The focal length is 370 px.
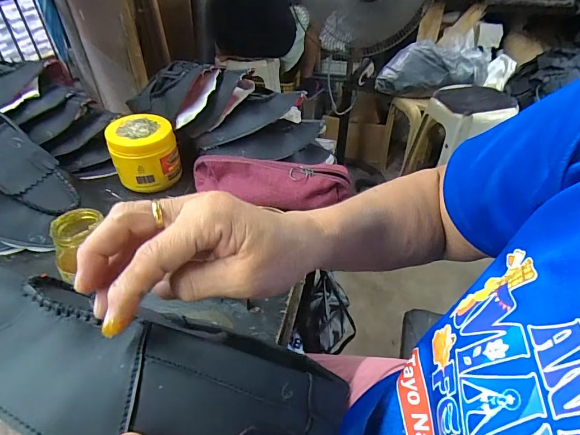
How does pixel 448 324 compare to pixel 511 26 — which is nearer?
pixel 448 324

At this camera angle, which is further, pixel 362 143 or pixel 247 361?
pixel 362 143

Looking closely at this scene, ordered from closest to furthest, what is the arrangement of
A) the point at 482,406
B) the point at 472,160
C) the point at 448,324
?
the point at 482,406
the point at 448,324
the point at 472,160

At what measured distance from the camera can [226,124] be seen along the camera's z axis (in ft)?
1.882

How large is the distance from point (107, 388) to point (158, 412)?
0.096 ft

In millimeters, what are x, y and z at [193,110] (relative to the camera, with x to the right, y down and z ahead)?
(-145, -162, 556)

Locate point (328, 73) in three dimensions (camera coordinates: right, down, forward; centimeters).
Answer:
(22.9, -84.8, 216.0)

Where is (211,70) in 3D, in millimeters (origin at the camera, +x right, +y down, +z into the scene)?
(-116, -216, 541)

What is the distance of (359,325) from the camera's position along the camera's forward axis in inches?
45.80

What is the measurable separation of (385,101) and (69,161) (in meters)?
1.861

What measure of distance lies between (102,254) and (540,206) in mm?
254

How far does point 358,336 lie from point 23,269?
0.940 meters

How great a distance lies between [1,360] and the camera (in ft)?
0.662

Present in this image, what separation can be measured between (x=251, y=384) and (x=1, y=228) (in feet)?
1.436

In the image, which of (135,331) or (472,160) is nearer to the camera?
(135,331)

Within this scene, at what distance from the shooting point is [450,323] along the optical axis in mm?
246

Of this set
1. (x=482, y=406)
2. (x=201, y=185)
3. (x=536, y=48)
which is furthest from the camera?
(x=536, y=48)

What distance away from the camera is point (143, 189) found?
0.564 metres

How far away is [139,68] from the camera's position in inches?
53.02

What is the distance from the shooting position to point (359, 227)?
0.284 m

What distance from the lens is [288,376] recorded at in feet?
0.717

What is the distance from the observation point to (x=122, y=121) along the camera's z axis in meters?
0.557

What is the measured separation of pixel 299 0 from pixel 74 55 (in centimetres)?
129.9
